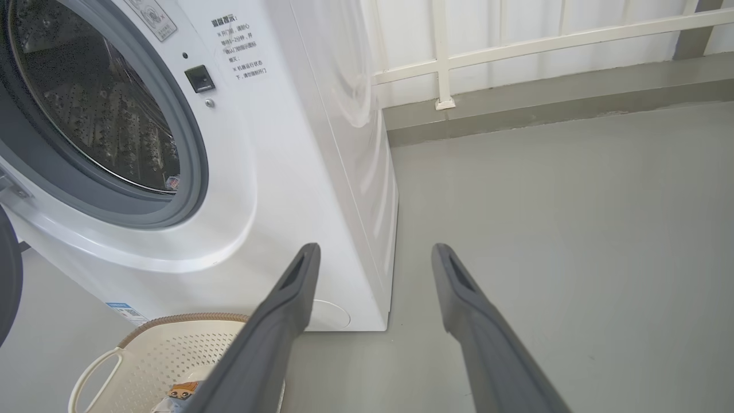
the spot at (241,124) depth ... 27.2 centimetres.
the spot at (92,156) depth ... 43.4 centimetres.
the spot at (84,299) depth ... 73.7 centimetres.
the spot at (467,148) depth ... 88.2 centimetres.
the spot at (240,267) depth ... 40.0 centimetres.
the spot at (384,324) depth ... 46.4 centimetres.
